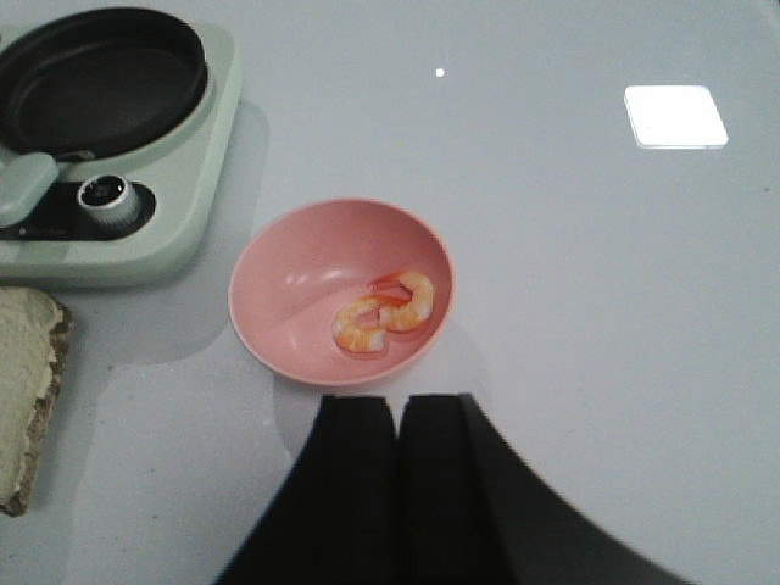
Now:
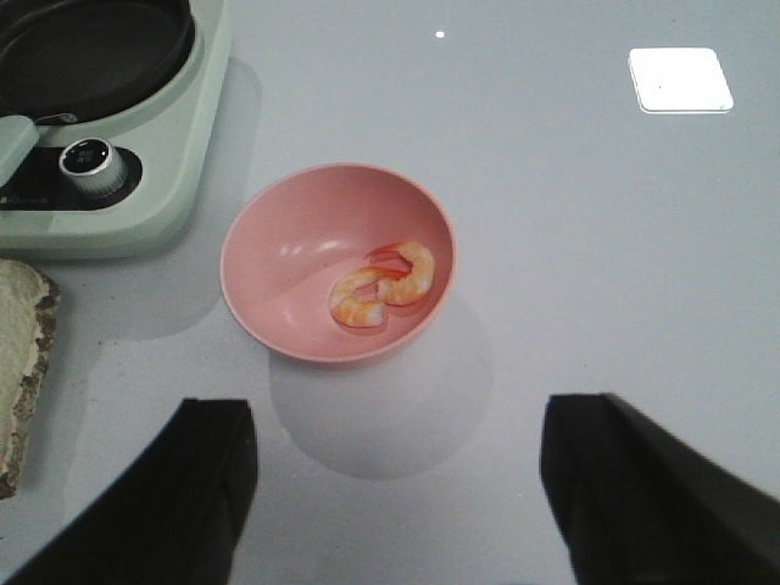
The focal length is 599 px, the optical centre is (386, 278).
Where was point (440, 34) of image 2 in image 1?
[440, 73]
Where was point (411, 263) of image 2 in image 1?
[411, 292]
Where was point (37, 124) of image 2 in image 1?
[57, 161]
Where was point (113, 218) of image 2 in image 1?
[127, 249]
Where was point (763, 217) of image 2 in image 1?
[754, 247]
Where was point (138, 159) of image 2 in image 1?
[152, 193]
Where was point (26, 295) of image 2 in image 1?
[41, 321]
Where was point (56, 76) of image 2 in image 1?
[77, 115]
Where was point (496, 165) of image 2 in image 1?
[494, 197]
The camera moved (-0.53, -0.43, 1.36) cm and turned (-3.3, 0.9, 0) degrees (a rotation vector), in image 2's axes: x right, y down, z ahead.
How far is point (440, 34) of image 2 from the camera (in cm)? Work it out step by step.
Match in image 1: (440, 73)
Lens distortion: small
Corrected for the turn = (440, 73) rotated by (3.3, -0.9, 0) degrees = (432, 34)
Disparity in x = 432 - 440 = -8 px, too small to triangulate
Depth: about 52.4 cm
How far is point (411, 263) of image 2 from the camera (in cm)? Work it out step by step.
Match in image 1: (411, 292)
Lens distortion: small
Corrected for the turn = (411, 292) rotated by (3.3, -0.9, 0) degrees = (402, 257)
Disparity in x = 402 - 411 = -9 px, too small to triangulate
Depth: about 37.4 cm
